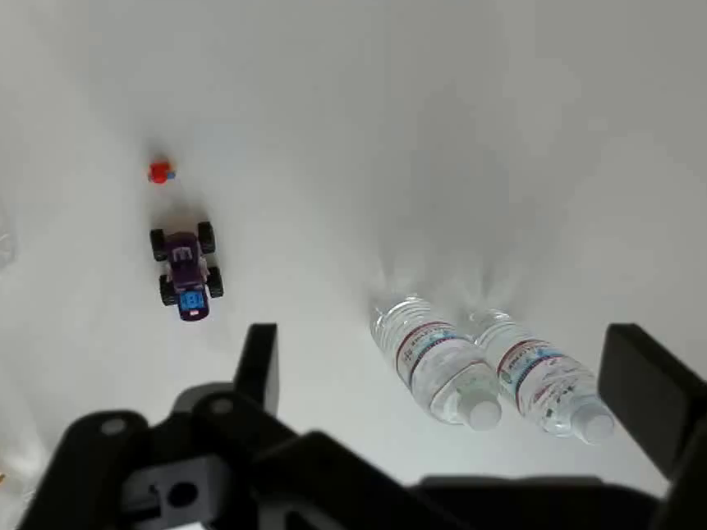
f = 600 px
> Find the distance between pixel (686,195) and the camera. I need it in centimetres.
62.1cm.
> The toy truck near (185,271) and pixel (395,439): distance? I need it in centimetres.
Somewhere around 28.7cm.
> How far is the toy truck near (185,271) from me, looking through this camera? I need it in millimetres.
Estimated at 490mm.
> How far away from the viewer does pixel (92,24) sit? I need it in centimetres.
46.9cm from the camera.
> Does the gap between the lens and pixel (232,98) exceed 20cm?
Yes
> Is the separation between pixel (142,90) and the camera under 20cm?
No
